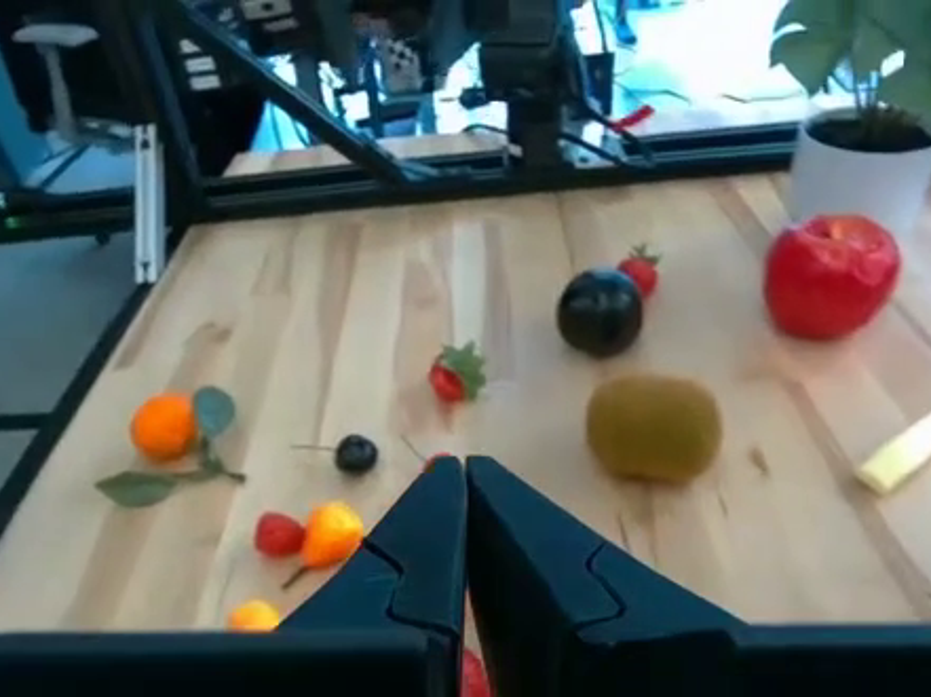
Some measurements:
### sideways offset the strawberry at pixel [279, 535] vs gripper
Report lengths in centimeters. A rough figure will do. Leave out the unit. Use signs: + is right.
-8

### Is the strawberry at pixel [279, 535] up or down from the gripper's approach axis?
down

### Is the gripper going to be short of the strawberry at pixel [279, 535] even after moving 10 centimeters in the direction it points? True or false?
True.

